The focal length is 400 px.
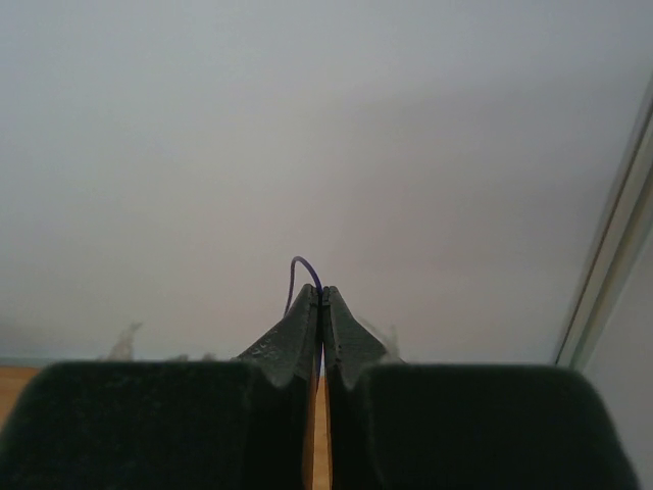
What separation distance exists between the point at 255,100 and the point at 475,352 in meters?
0.503

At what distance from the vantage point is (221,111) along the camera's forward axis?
1.404 ft

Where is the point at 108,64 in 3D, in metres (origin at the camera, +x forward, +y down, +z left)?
(0.410, -0.185, 0.224)

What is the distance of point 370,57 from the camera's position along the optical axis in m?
0.378

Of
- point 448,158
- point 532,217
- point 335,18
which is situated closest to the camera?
point 335,18

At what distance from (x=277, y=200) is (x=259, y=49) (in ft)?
0.571

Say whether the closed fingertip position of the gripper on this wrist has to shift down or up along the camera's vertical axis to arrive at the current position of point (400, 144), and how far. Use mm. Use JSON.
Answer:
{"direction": "up", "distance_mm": 126}

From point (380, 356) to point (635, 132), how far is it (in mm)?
448

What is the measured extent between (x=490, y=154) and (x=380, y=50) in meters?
0.161

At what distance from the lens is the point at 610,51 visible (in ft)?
1.159

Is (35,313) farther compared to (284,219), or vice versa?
(35,313)

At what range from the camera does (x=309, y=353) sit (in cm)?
8.6

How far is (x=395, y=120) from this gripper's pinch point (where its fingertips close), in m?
0.313

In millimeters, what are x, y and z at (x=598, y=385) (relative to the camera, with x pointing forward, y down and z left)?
(540, 197, -378)

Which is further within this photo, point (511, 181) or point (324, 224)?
point (324, 224)

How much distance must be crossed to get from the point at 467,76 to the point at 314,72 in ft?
0.486

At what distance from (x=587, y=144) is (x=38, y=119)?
61.2 cm

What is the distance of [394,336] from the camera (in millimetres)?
628

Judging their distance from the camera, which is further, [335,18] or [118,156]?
[118,156]

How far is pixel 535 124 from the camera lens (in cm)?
39.9

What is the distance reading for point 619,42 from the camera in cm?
34.8

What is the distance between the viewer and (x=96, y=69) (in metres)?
0.415

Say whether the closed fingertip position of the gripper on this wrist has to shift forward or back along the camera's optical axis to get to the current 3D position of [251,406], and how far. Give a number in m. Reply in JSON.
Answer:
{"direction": "back", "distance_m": 0.114}

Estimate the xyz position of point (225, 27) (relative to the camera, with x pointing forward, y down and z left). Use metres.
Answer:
(0.375, -0.205, 0.093)

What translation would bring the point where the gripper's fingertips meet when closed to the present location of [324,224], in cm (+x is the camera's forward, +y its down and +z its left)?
(35.8, -4.3, -0.8)

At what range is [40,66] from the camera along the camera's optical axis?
420mm

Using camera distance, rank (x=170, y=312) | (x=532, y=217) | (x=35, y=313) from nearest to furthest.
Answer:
1. (x=532, y=217)
2. (x=170, y=312)
3. (x=35, y=313)
